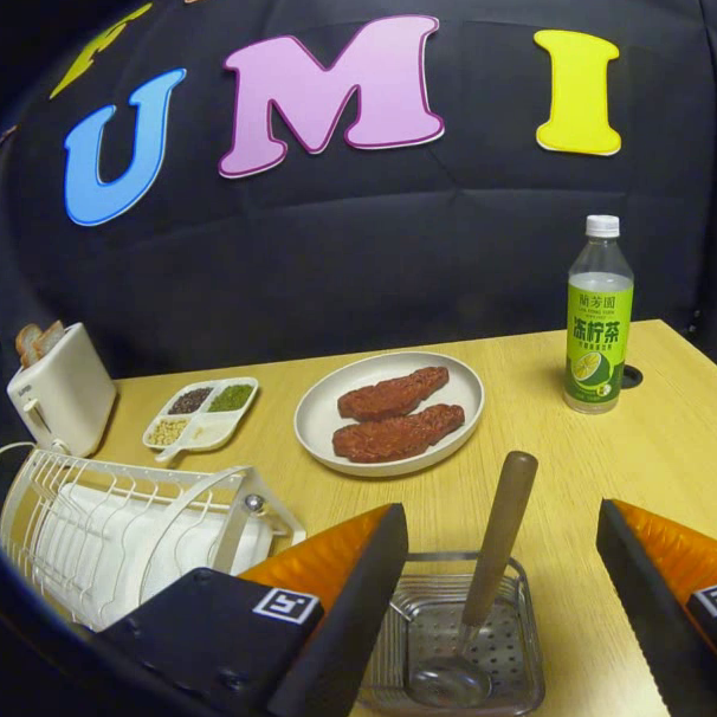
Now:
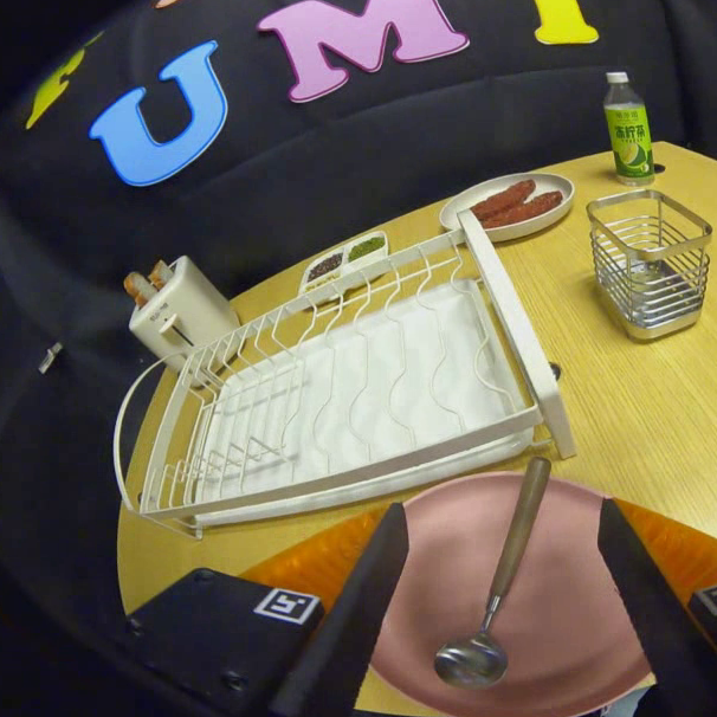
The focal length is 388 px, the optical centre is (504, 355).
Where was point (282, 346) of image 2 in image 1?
[101, 487]
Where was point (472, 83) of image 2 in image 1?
[432, 194]
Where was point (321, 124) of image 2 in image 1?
[242, 213]
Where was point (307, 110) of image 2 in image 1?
[238, 188]
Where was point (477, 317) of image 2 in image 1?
hidden
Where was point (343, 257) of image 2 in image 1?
[209, 398]
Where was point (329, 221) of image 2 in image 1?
[229, 334]
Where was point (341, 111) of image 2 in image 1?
[271, 200]
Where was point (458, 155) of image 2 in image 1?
[390, 292]
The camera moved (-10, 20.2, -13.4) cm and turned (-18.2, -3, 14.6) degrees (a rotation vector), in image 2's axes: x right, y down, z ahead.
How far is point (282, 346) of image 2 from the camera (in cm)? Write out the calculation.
In image 1: (101, 487)
Lens distortion: too large to triangulate
Depth ≈ 43.1 cm
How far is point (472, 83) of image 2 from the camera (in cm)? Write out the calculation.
In image 1: (432, 194)
Lens distortion: too large to triangulate
Depth ≈ 54.6 cm
